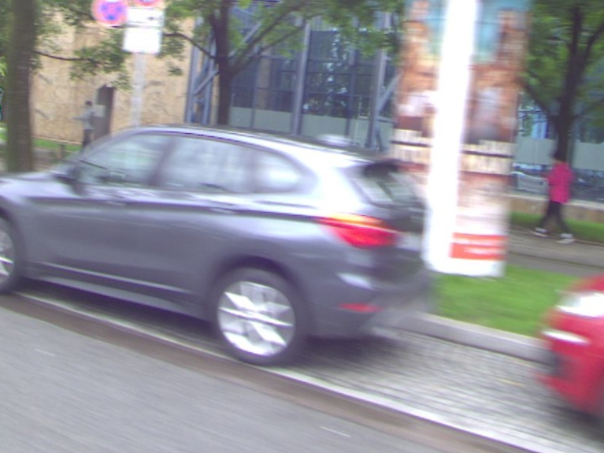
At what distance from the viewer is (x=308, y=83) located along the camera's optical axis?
30903 mm

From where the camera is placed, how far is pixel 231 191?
6519mm

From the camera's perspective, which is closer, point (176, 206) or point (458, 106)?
point (176, 206)

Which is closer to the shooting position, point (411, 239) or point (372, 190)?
point (411, 239)

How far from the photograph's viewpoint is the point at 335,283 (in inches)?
207

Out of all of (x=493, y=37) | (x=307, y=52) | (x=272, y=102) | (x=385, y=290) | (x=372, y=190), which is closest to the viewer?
(x=385, y=290)

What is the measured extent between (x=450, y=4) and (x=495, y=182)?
77.3 inches

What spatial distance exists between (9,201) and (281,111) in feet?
76.5

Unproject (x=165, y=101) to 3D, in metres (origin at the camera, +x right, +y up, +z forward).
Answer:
(-5.55, 4.92, 31.07)

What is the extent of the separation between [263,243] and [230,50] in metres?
19.2

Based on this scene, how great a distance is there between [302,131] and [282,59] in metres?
2.81

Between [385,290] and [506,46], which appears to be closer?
[385,290]

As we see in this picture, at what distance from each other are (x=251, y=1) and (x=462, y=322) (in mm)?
18745

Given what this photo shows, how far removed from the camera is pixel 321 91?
3071cm

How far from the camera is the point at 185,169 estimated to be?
622 centimetres

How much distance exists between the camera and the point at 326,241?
5.29 metres

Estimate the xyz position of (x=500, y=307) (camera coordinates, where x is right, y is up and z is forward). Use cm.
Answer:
(187, -73, 758)

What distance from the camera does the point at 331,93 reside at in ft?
100

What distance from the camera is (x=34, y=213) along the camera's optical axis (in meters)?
6.35

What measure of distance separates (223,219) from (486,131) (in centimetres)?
411

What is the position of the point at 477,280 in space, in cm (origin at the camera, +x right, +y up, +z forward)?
(191, -55, 869)

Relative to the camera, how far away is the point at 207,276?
18.6ft

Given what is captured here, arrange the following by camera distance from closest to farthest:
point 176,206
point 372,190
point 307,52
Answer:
point 176,206
point 372,190
point 307,52
